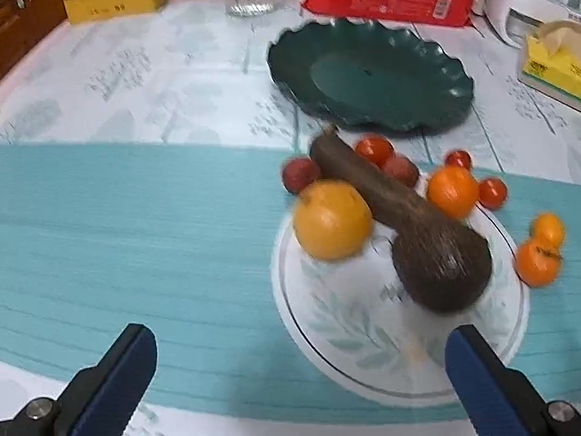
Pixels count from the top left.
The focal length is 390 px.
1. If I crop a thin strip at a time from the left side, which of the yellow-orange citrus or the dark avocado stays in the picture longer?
The dark avocado.
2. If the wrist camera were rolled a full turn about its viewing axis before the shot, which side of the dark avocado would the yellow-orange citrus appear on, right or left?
Left.
